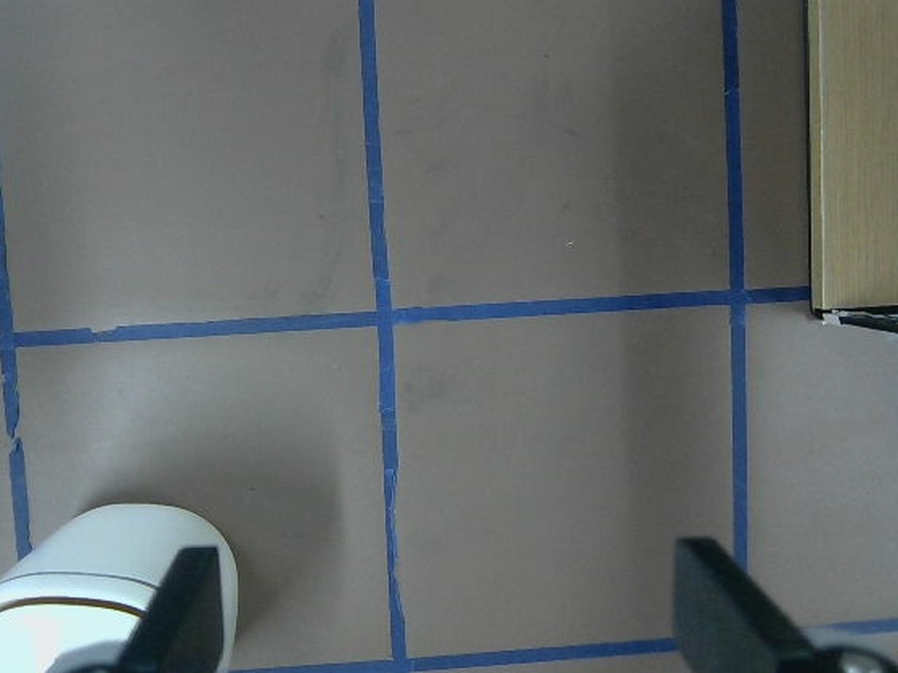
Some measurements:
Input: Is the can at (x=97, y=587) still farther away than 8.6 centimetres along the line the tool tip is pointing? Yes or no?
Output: Yes
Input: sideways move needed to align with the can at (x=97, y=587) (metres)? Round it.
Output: 0.15 metres left
